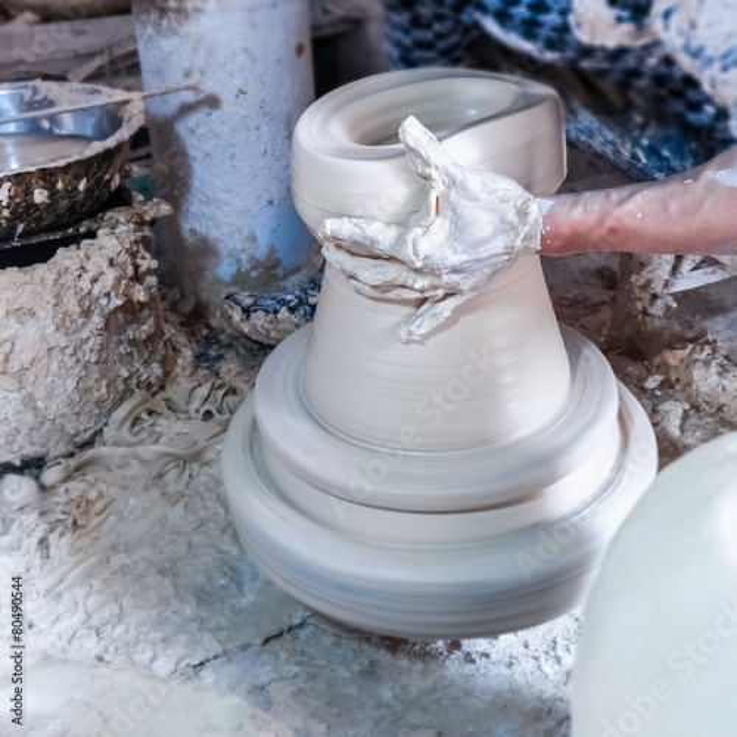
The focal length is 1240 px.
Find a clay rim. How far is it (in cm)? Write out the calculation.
Position in the image: (398, 81)
Edges: (295, 128), (549, 87)
Size in pixels = sqrt((549 - 295)^2 + (128 - 87)^2) = 257 px
Actual size ≈ 20.6 cm
Depth = focal length * actual size / size in pixels = 1240 * 20.6 / 257 = 99.4 cm
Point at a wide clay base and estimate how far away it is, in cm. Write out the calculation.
Position in the image: (438, 544)
Edges: (238, 526), (633, 506)
Size in pixels = sqrt((633 - 238)^2 + (526 - 506)^2) = 396 px
Actual size ≈ 30.3 cm
Depth = focal length * actual size / size in pixels = 1240 * 30.3 / 396 = 94.9 cm
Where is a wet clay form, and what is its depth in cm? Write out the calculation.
Position in the image: (437, 414)
Edges: (423, 70), (441, 636)
Size in pixels = sqrt((441 - 423)^2 + (636 - 70)^2) = 566 px
Actual size ≈ 43.7 cm
Depth = focal length * actual size / size in pixels = 1240 * 43.7 / 566 = 95.7 cm
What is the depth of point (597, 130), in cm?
115.2
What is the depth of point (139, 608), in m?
1.076
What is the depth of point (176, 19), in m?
1.292
